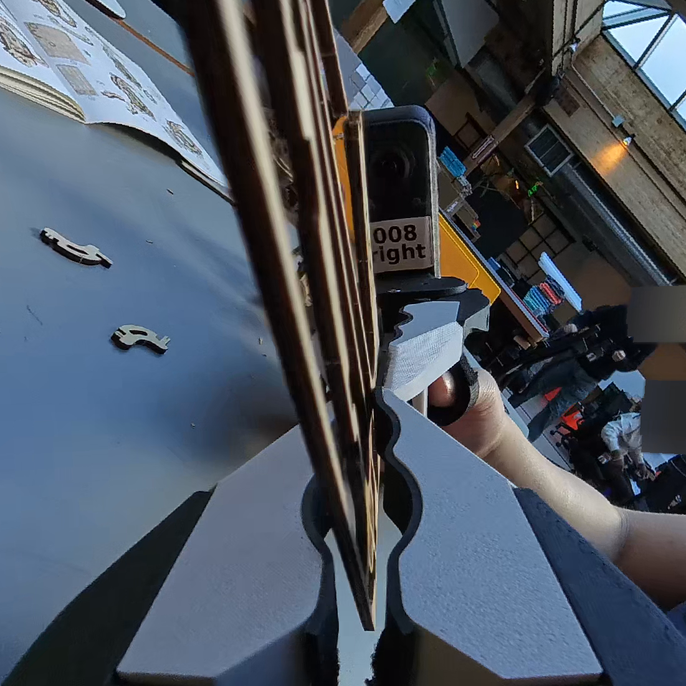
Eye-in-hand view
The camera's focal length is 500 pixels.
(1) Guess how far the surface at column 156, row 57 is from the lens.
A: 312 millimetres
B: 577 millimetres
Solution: B
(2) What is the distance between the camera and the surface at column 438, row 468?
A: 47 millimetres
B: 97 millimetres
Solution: B
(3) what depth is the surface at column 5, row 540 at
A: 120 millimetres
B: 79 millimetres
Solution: A
